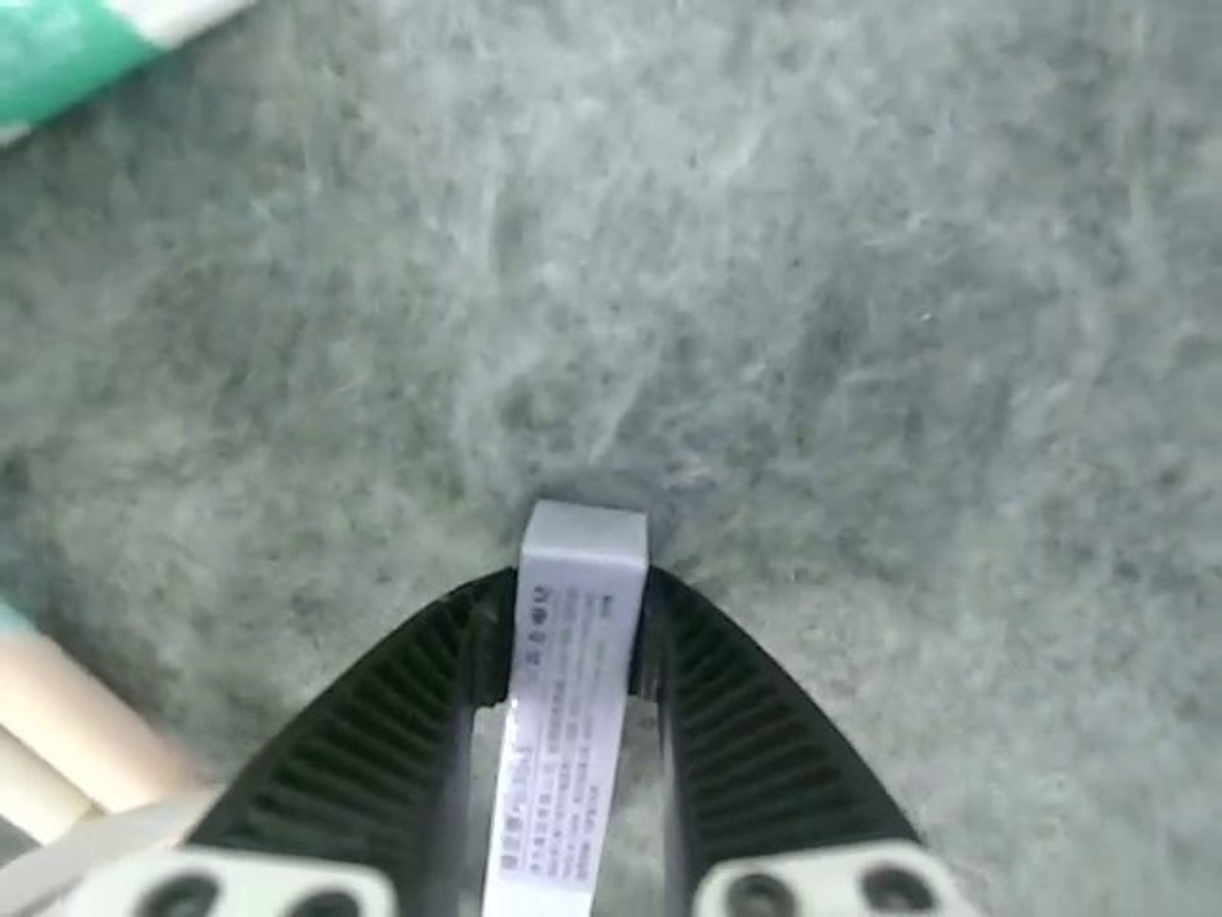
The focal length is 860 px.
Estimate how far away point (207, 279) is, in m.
0.112
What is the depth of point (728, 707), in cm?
9.9
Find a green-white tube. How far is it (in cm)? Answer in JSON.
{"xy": [86, 50], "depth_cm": 9.1}
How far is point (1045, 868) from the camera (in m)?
0.144
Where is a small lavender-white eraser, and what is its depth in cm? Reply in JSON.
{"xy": [573, 661], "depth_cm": 11.6}
